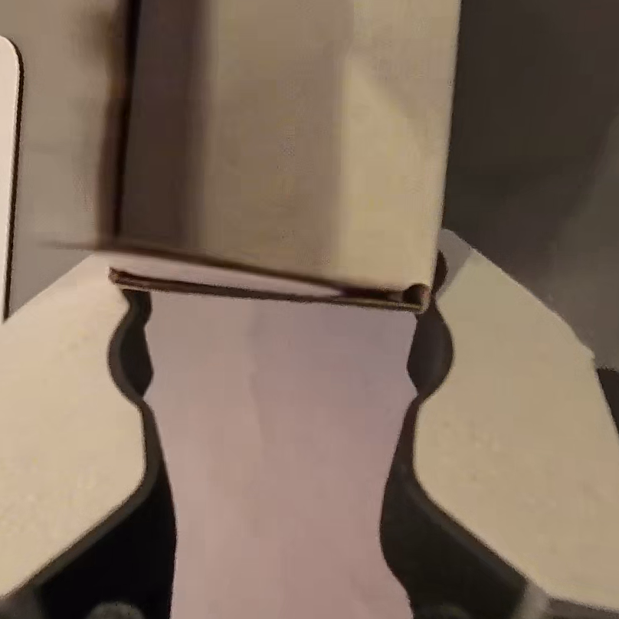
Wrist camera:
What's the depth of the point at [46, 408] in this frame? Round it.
It's about 3 in away.
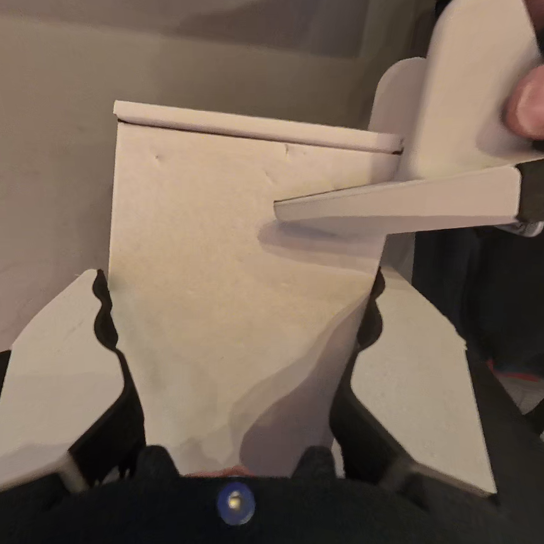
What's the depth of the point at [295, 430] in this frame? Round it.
It's about 5 in away.
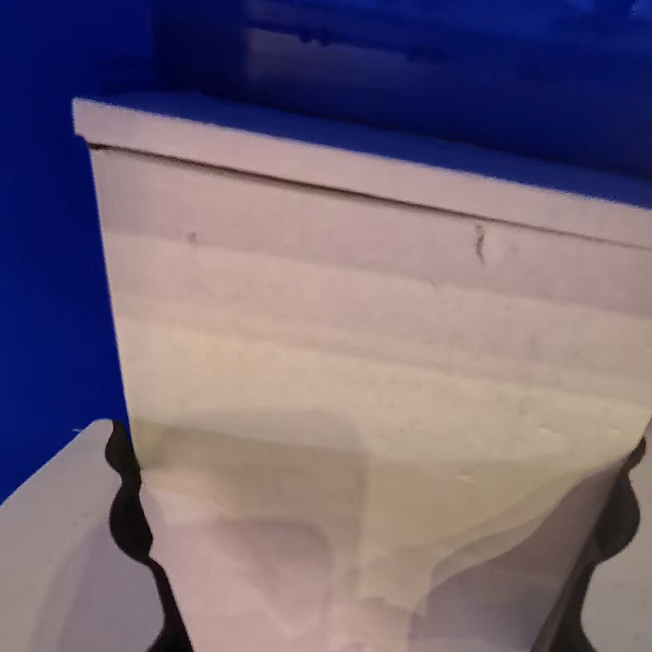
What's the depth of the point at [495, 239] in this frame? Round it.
It's about 4 in away.
